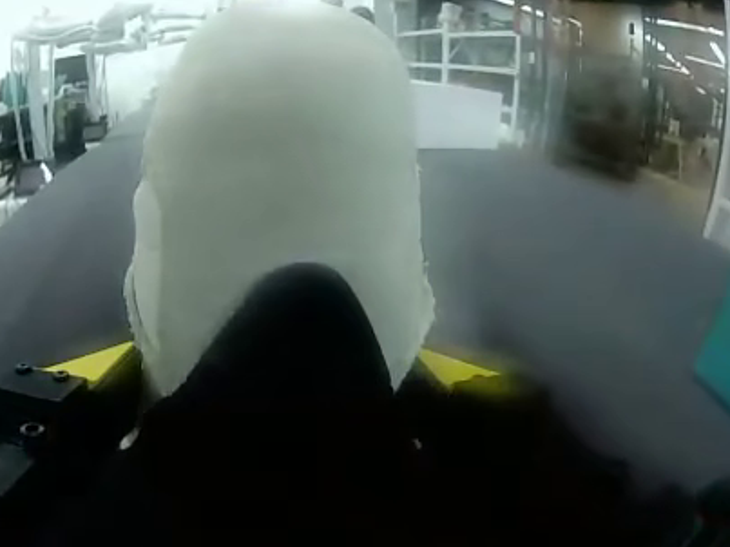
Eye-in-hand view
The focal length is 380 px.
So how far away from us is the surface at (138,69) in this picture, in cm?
294

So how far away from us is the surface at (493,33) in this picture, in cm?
308

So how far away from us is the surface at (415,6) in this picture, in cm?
445

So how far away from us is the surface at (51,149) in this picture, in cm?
156

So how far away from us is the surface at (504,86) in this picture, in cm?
327

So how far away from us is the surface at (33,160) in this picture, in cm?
136

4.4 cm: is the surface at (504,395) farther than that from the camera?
Yes.

